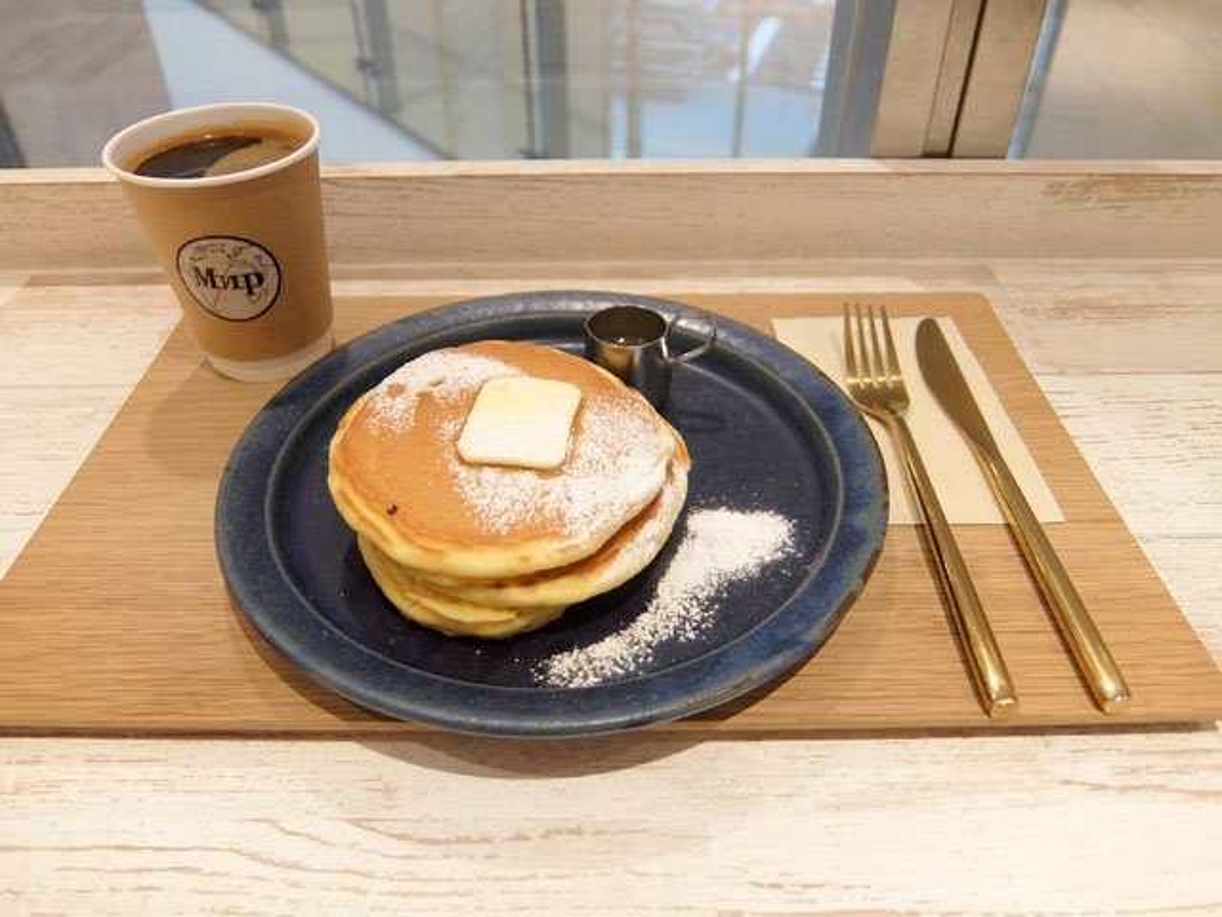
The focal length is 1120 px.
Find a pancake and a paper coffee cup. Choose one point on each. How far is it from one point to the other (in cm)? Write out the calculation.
Pancake: at (499, 501), depth ~ 37.1 cm
Paper coffee cup: at (237, 237), depth ~ 45.1 cm
Gap across the image ~ 15.3 cm
Depth gap = 45.1 - 37.1 = 8.0 cm
Straight-line distance = sqrt(gap across the image**2 + depth gap**2) = sqrt(15.3**2 + 8.0**2) = 17.3 cm
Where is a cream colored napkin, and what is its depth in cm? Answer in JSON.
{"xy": [932, 428], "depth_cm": 46.7}
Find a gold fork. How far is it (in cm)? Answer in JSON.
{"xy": [951, 566], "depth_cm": 39.7}
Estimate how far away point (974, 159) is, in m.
0.58
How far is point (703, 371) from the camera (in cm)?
48.9
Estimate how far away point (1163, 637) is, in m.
0.38
